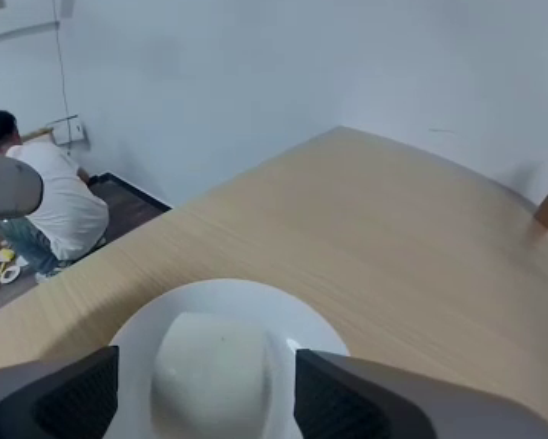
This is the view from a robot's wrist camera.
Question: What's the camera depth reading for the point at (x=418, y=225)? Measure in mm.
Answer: 286 mm.

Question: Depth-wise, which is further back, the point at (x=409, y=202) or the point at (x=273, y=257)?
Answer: The point at (x=409, y=202).

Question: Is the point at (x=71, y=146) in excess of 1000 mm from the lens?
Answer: Yes.

